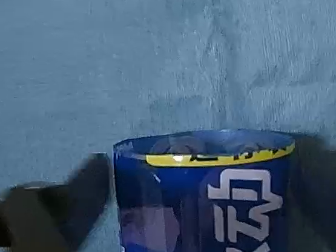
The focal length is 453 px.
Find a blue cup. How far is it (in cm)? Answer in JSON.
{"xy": [204, 218], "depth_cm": 11.6}
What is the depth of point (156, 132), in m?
0.201
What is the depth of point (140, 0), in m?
0.204
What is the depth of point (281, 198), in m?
0.119
